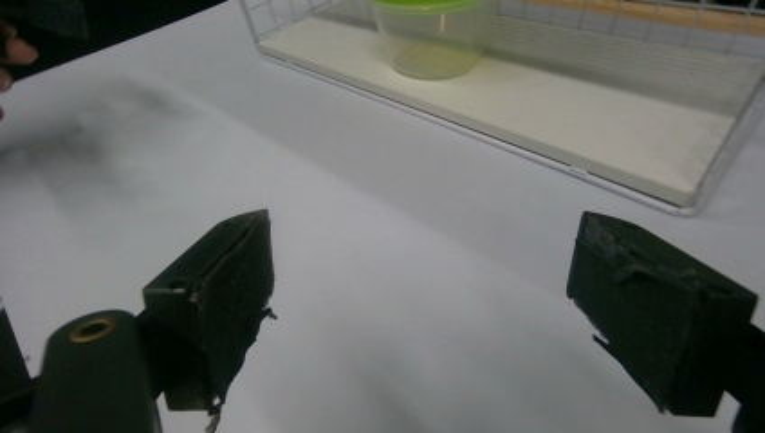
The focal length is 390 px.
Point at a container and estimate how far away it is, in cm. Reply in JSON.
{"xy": [433, 31], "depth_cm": 26.8}
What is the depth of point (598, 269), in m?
0.08
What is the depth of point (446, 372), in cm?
16.3
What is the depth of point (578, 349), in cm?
16.2
